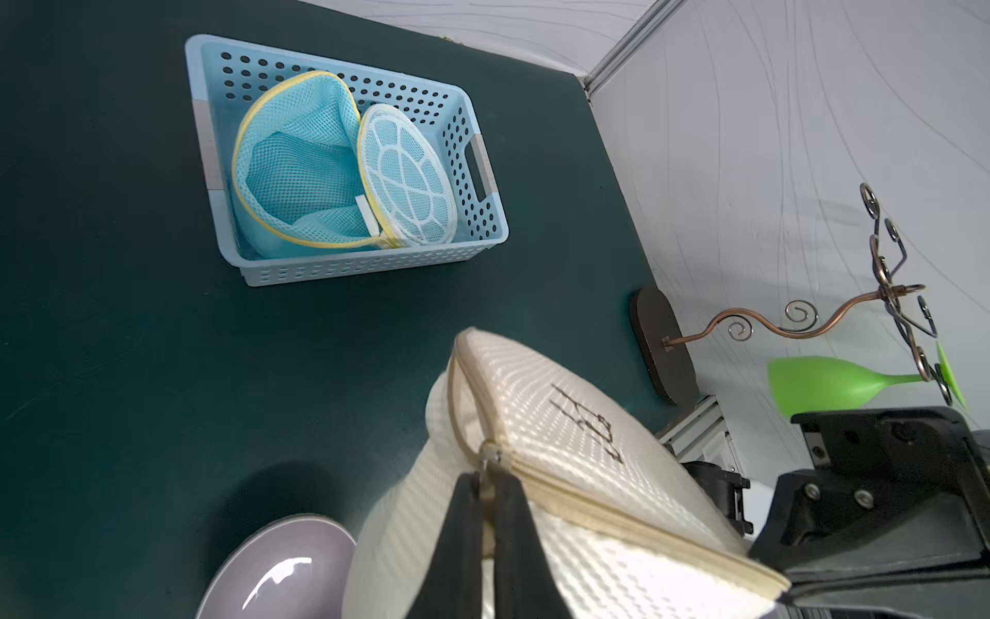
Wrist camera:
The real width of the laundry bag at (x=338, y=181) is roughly 17.0 centimetres.
